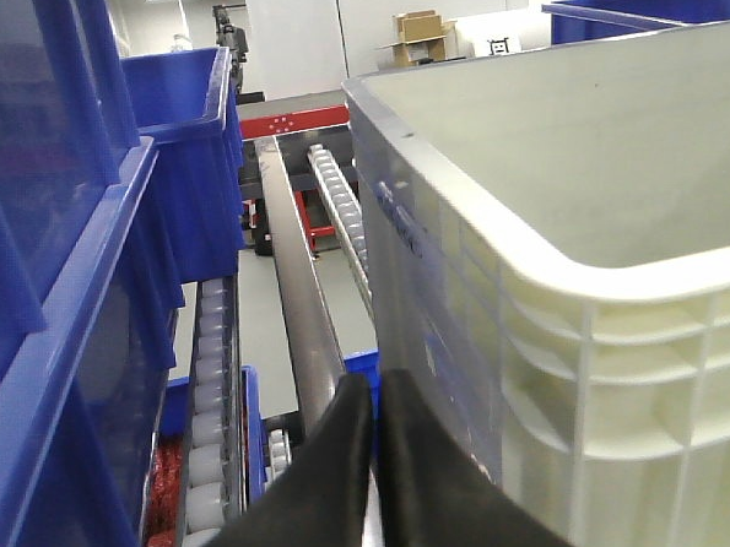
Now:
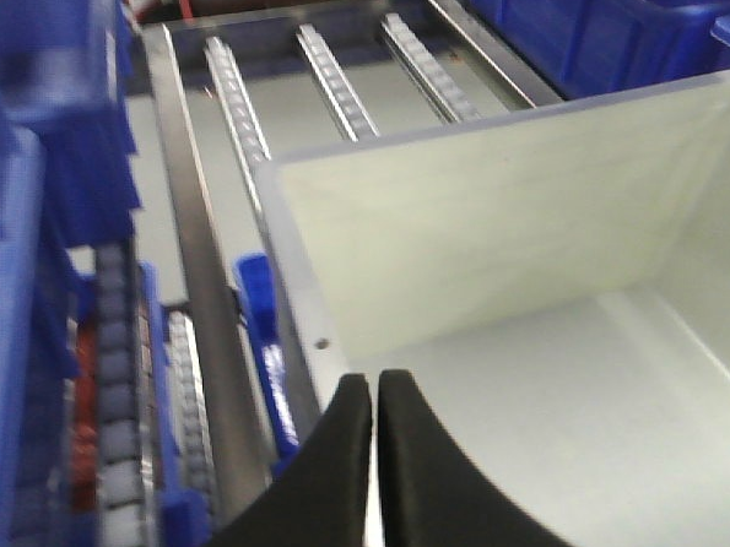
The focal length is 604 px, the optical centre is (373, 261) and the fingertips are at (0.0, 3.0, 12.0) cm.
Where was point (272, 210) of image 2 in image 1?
[361, 98]
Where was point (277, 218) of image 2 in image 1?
[365, 101]
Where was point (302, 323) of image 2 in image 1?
[387, 132]
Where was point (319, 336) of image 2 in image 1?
[405, 133]
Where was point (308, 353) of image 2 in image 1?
[397, 145]
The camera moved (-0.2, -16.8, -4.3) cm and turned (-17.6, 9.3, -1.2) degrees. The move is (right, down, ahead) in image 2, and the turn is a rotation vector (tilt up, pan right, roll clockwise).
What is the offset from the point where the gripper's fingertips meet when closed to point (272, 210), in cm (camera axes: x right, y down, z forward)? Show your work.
Match in image 1: (361, 98)
Lens distortion: small
Corrected for the turn = (361, 98) rotated by (17.6, -9.3, 1.2) degrees = (258, -134)
Disparity in y = -134 - 210 = -344 px
Pixels from centre = -134 - 261 = -395 px
Depth = (focal length * move down - pixels from centre * move ahead) / disparity = (604 * (-16.8) - (-395) * (-4.3)) / (-344) = (-10147.2 - 1698.5) / (-344) = -11845.7 / (-344) = 34.4 cm
Right of the camera = (x - centre x) * depth / focal length = (272 - 373) * 34.4 / 604 = -5.8 cm
Down from the camera = (y - centre y) * depth / focal length = (210 - 261) * 34.4 / 604 = -2.9 cm
From the fingertips = (right, down, depth) - fingertips = (-5.8, -2.9, 34.4) - (0.0, 3.0, 12.0) = (-5.8, -5.9, 22.4) cm
Would the fingertips close on that exact spot? no
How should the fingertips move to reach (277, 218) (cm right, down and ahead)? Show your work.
Match in image 1: (365, 101)
Lens distortion: small
Corrected for the turn = (365, 101) rotated by (17.6, -9.3, 1.2) degrees = (263, -129)
Disparity in y = -129 - 218 = -347 px
Pixels from centre = -129 - 261 = -390 px
Depth = (focal length * move down - pixels from centre * move ahead) / disparity = (604 * (-16.8) - (-390) * (-4.3)) / (-347) = (-10147.2 - 1677) / (-347) = -11824.2 / (-347) = 34.1 cm
Right of the camera = (x - centre x) * depth / focal length = (277 - 373) * 34.1 / 604 = -5.4 cm
Down from the camera = (y - centre y) * depth / focal length = (218 - 261) * 34.1 / 604 = -2.4 cm
From the fingertips = (right, down, depth) - fingertips = (-5.4, -2.4, 34.1) - (0.0, 3.0, 12.0) = (-5.4, -5.4, 22.1) cm
Would the fingertips close on that exact spot? no
